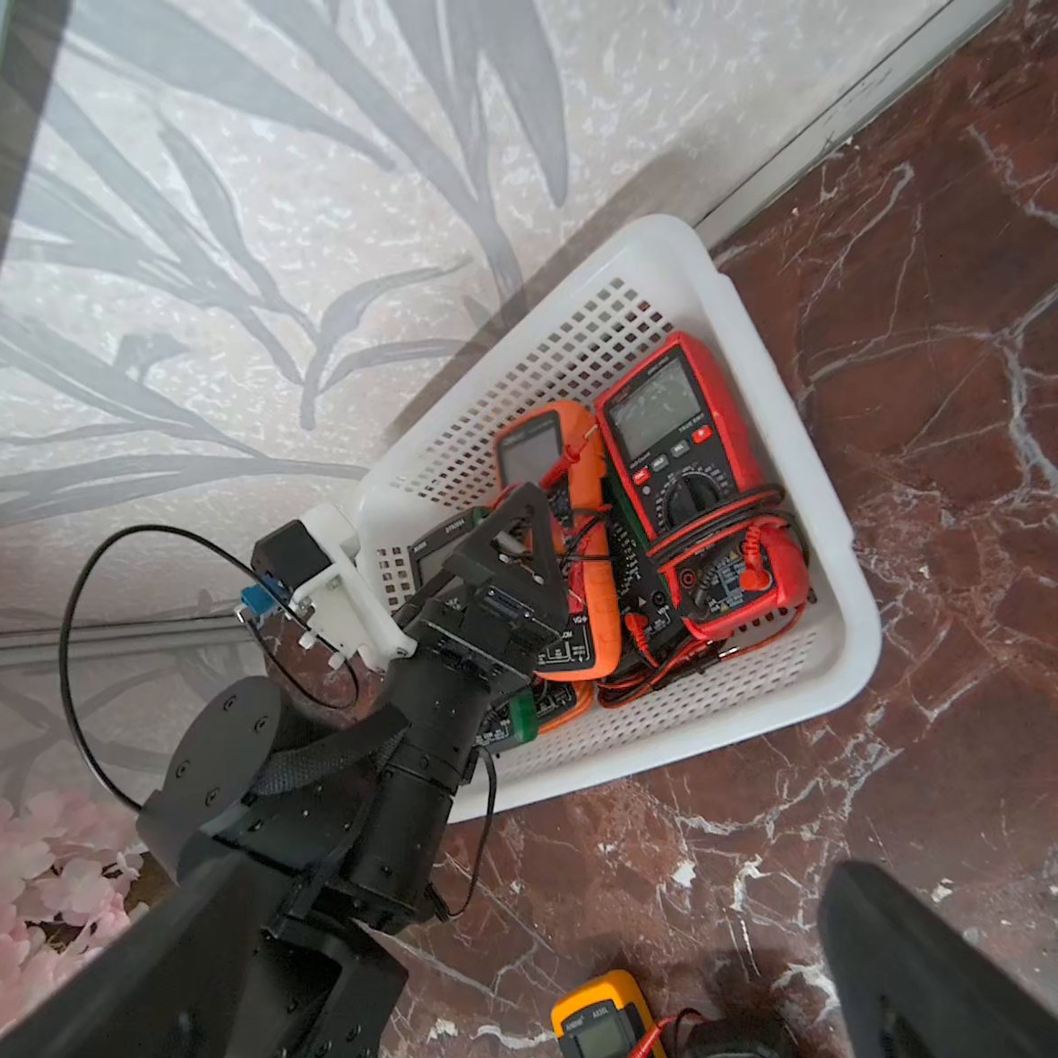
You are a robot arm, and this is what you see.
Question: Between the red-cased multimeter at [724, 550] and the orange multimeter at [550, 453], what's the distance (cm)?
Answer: 13.0

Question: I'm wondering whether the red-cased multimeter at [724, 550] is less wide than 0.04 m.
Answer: No.

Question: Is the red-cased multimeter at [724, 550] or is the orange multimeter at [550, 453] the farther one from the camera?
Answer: orange multimeter

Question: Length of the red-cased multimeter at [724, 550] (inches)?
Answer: 6.5

